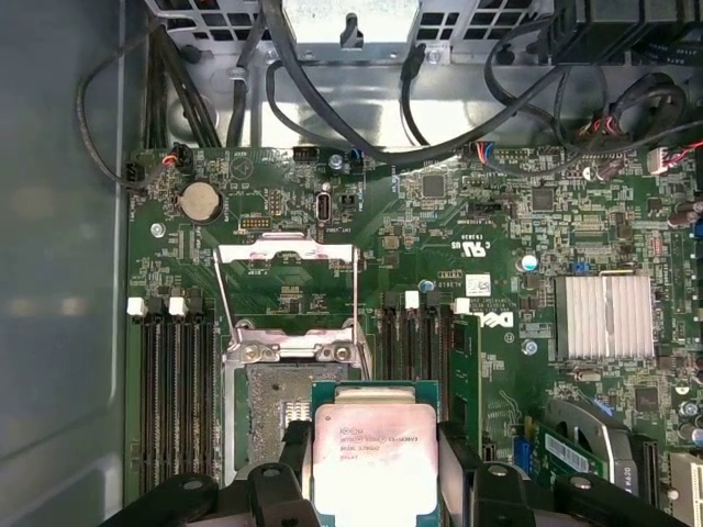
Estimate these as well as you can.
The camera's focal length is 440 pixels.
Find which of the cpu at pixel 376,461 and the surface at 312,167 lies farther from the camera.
surface at 312,167
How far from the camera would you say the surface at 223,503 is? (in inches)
4.0
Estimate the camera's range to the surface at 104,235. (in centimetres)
21.3
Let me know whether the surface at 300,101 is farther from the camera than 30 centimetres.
no
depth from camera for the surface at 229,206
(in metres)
0.231
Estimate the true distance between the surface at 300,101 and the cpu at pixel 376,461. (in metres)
0.193
